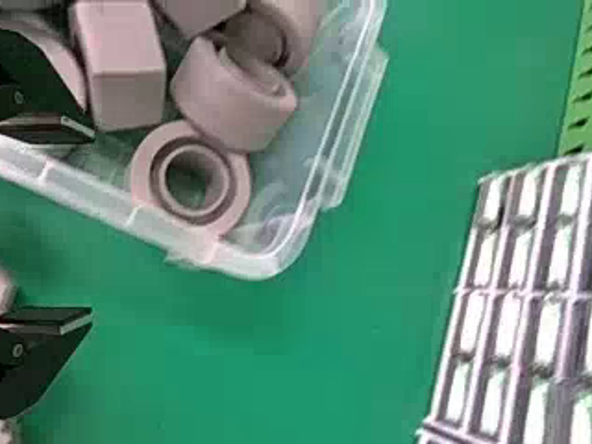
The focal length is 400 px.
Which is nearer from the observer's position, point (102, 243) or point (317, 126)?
point (317, 126)

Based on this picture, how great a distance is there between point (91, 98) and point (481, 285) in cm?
45.9

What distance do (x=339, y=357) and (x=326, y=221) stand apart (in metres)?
0.148

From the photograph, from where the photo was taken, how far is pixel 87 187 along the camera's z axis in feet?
0.649

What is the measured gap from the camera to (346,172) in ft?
0.951

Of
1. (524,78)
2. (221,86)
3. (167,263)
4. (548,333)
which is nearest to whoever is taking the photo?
(221,86)

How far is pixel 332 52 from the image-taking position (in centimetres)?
33.7

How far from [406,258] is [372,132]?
0.516 feet

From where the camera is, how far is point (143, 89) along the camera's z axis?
0.908 feet

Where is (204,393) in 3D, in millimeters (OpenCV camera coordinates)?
(-83, 155, 353)

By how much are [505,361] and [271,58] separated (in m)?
0.386

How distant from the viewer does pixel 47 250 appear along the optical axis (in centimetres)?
30.2

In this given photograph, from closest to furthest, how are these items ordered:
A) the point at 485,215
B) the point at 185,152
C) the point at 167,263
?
1. the point at 185,152
2. the point at 167,263
3. the point at 485,215

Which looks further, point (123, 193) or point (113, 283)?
point (113, 283)

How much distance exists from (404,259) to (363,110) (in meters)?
0.241

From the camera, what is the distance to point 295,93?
35.8 centimetres

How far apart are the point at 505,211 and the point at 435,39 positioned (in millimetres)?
253

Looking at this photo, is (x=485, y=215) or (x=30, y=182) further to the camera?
(x=485, y=215)

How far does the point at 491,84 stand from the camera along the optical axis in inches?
24.08

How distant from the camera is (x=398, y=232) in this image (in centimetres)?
49.3

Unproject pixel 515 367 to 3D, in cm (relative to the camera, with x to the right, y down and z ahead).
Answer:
(22.1, 14.7, 41.9)

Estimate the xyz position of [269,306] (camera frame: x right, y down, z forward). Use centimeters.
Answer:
(-2.7, 8.4, 39.6)

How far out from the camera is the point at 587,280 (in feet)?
1.335
